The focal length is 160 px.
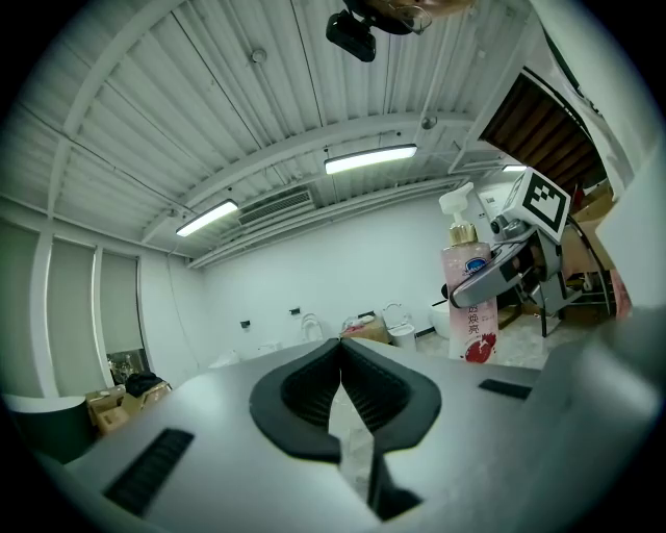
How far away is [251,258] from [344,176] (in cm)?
236.5

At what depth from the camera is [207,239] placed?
271.9 centimetres

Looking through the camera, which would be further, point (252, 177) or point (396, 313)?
point (396, 313)

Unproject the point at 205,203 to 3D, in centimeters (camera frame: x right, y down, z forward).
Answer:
(-186.5, -90.1, 182.7)

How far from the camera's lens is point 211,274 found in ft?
10.087

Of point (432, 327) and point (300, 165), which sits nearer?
point (300, 165)

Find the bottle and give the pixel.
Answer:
[470, 313]

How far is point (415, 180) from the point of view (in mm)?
2559

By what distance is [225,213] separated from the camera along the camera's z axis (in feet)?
5.899

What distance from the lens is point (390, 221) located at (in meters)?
2.787

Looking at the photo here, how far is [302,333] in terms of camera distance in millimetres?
2467

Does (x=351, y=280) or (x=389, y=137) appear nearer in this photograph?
(x=389, y=137)

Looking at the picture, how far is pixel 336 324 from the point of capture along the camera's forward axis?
2.633 metres

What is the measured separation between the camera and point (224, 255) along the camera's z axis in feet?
9.876

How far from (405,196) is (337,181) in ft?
4.229

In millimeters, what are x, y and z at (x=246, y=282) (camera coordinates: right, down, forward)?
(-1776, 357, 2941)

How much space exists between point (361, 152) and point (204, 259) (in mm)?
3357

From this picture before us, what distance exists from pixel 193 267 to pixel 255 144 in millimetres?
3006
